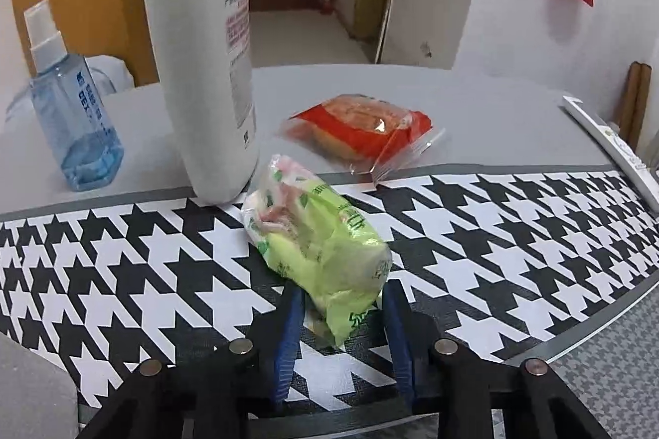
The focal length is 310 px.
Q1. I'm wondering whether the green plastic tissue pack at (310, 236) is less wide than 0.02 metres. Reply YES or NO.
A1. NO

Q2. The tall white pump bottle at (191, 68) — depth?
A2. 0.098 metres

